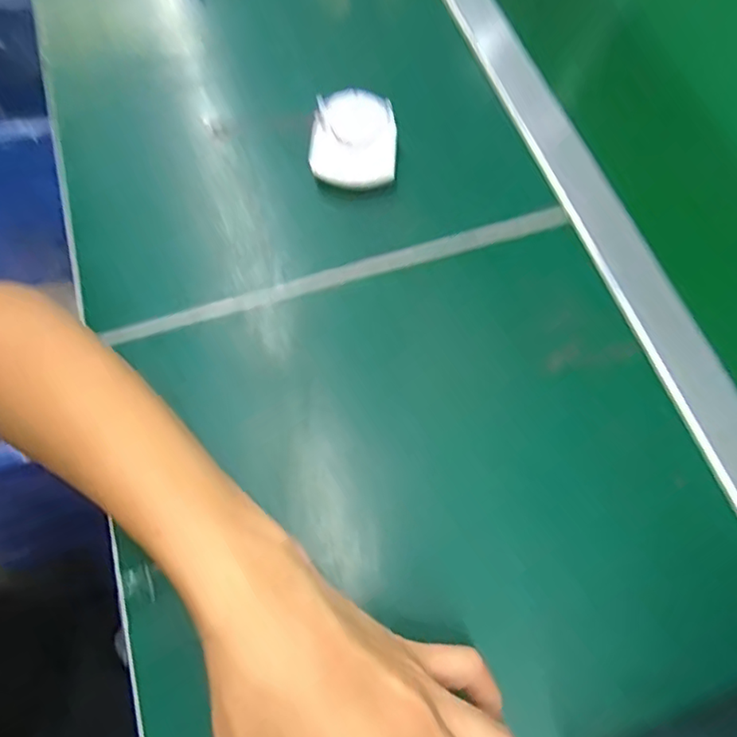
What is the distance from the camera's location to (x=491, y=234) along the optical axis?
406 millimetres

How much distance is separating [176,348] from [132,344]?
0.092ft

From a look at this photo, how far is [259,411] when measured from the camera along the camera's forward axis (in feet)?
1.286

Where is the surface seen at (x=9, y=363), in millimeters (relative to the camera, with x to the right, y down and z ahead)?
(-173, -2, 274)

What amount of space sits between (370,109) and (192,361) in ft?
0.750

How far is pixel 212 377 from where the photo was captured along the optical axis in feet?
1.271

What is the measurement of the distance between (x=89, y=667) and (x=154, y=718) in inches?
3.27

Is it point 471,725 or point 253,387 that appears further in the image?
point 253,387

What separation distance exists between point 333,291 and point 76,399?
178 mm

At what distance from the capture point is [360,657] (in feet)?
0.727

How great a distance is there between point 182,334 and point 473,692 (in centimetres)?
27.1

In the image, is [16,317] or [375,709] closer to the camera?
[375,709]

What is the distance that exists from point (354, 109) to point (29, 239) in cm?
57.1

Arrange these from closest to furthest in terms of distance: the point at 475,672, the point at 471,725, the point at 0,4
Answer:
the point at 471,725 → the point at 475,672 → the point at 0,4

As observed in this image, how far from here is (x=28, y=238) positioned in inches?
30.53

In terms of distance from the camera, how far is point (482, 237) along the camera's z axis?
0.405 m

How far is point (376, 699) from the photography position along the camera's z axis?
21.0 centimetres

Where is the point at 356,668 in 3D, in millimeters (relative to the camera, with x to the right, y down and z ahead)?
(-5, 114, 217)

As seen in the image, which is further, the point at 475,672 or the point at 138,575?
the point at 138,575

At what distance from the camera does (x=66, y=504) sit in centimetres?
51.0

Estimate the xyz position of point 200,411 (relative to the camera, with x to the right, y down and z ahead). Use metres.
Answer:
(-0.115, 0.030, 0.389)

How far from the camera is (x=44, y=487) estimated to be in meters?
0.504

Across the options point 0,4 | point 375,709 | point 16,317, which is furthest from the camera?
point 0,4
